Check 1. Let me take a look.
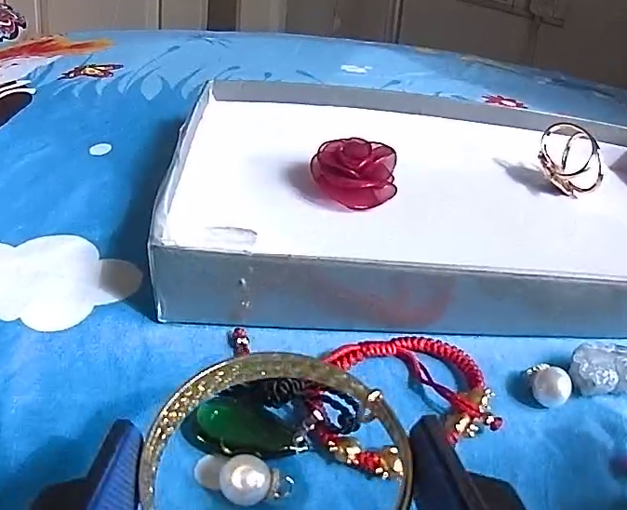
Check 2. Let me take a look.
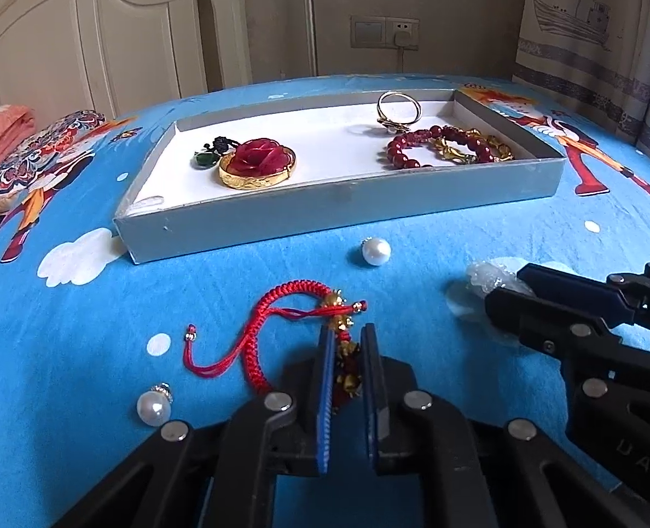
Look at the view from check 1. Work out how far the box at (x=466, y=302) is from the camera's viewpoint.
About 19.6 cm.
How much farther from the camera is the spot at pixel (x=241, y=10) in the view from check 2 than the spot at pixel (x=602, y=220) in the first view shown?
34.6 cm.
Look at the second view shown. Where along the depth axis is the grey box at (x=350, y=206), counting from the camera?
About 18.0 cm.
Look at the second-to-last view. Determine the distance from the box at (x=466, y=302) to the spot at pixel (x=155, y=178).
About 16.9 cm.
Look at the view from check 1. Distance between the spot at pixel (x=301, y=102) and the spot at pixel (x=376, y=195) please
About 9.2 cm.
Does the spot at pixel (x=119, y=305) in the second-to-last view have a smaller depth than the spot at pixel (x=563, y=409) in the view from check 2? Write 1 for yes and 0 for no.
0
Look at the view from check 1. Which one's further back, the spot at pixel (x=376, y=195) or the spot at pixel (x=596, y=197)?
The spot at pixel (x=596, y=197).
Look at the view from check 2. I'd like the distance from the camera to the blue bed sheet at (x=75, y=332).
About 14.4 cm.
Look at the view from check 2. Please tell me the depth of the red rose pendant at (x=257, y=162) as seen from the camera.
About 22.4 cm.
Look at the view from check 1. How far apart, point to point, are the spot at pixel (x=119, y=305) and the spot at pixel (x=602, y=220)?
About 25.1 cm.
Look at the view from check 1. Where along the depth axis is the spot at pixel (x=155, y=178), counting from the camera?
About 28.3 cm.
